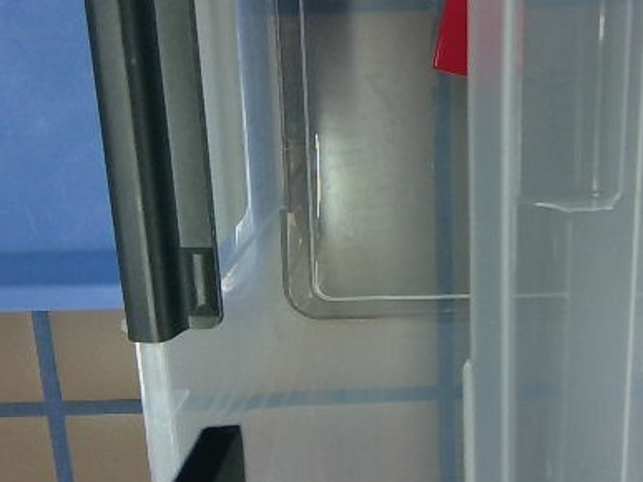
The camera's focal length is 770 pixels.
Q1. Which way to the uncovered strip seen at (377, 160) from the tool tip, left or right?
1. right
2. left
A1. 2.

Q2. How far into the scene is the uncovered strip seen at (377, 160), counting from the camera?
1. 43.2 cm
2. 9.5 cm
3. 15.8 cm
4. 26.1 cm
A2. 1.

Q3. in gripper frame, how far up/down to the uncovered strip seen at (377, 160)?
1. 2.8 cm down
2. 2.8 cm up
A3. 2.

